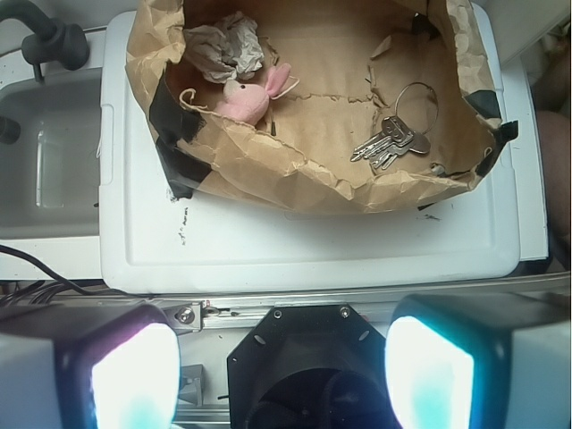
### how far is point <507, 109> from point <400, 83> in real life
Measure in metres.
It comes to 0.129 metres.

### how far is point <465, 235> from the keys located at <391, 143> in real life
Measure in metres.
It comes to 0.123 metres.

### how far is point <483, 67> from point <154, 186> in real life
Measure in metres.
It comes to 0.278 metres.

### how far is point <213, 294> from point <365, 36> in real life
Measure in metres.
It comes to 0.301 metres.

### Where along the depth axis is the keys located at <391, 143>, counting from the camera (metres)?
Roughly 0.282 metres from the viewpoint.

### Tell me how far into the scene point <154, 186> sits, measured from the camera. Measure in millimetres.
I'd say 281 millimetres.

